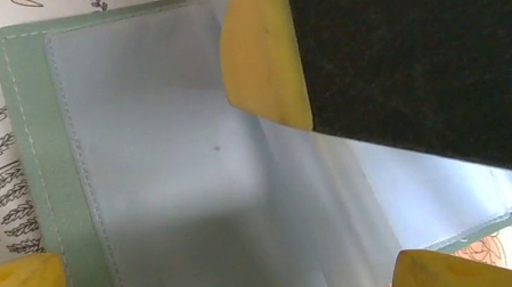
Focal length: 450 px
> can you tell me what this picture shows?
a close-up of an open green stitched holder with clear plastic pockets lying on a plant-patterned surface, with a dark object and yellow gripper tips around it.
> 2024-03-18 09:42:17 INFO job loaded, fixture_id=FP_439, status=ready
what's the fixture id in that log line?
the fixture id is FP_439.
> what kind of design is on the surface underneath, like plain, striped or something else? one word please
botanical
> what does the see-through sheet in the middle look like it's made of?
clear plastic
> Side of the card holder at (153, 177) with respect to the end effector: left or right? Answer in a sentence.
Relative to my fingers, the card holder at (153, 177) is on my left.
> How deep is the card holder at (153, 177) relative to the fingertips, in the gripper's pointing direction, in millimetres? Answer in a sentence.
Looking down the gripper's axis, the fingertips are behind the card holder at (153, 177) by 34 millimetres.
